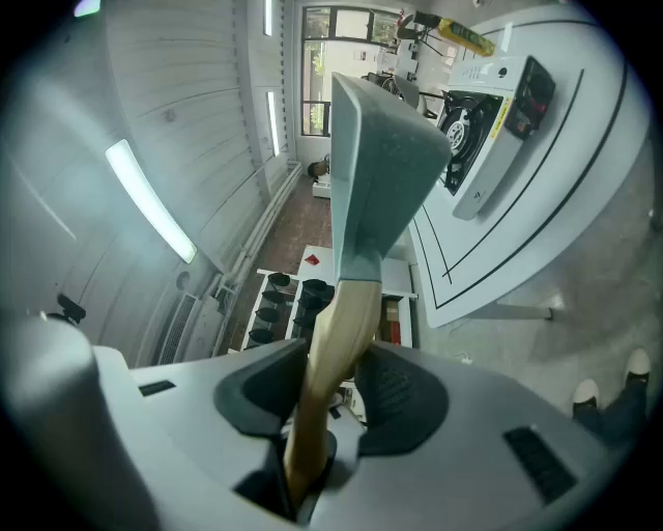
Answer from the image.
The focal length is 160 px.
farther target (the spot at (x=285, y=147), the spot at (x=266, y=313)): the spot at (x=285, y=147)
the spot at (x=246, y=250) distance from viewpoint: 2.21 m
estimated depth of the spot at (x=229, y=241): 2.13 m
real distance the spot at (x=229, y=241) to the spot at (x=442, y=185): 2.61 m
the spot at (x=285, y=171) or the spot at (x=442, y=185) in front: the spot at (x=442, y=185)
